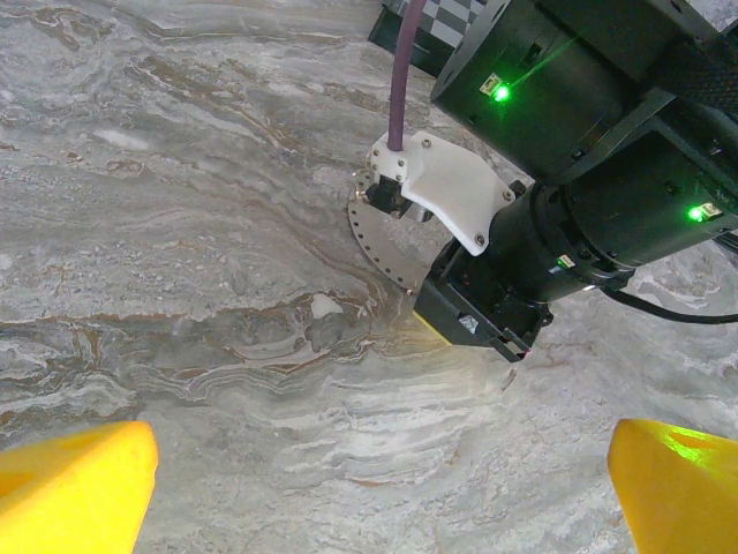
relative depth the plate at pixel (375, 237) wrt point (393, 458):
8.7 centimeters
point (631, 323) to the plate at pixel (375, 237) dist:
27.0 centimeters
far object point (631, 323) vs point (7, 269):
point (631, 323)
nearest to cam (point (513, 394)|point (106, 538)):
point (106, 538)
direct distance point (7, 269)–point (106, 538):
22.0 centimeters
